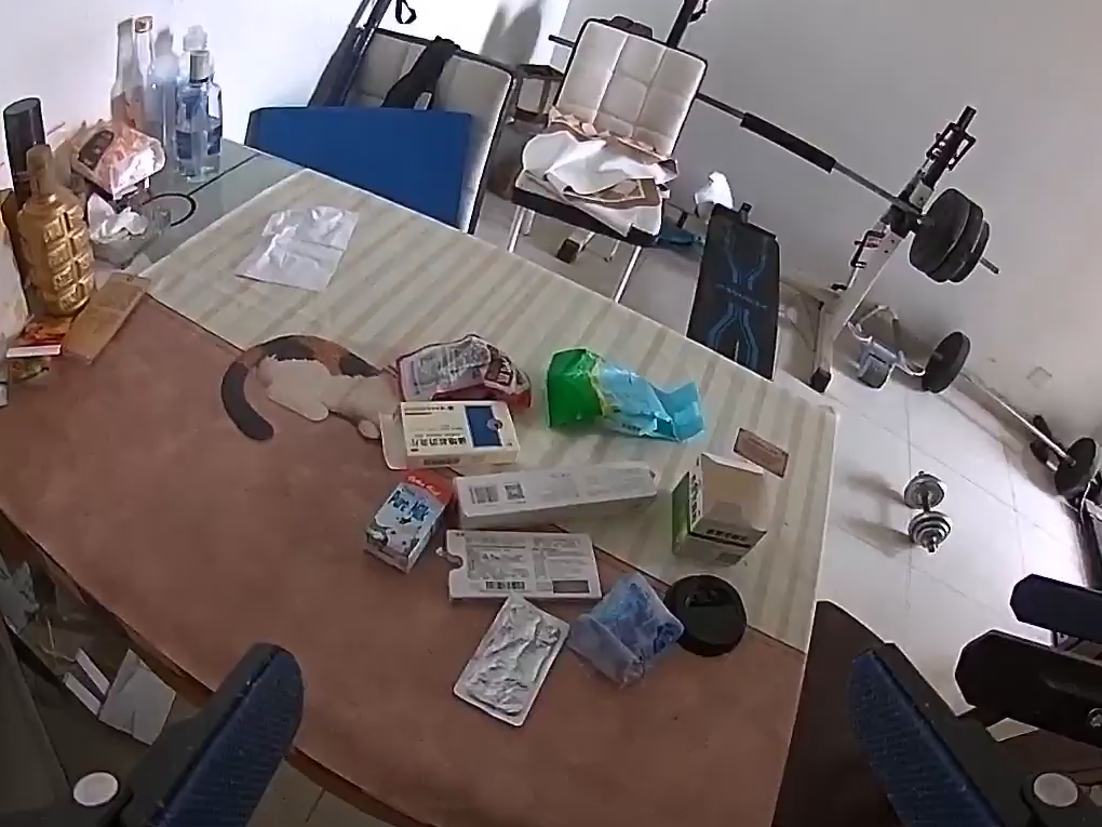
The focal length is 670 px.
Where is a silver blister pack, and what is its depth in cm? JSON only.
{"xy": [512, 656], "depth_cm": 55.0}
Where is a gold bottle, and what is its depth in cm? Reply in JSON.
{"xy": [53, 239], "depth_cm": 53.7}
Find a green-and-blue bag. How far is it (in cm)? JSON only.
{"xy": [619, 394], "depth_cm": 73.8}
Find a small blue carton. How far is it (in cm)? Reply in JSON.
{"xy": [406, 522], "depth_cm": 57.2}
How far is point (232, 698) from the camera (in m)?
0.092
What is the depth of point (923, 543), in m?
1.820
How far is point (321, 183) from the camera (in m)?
0.906
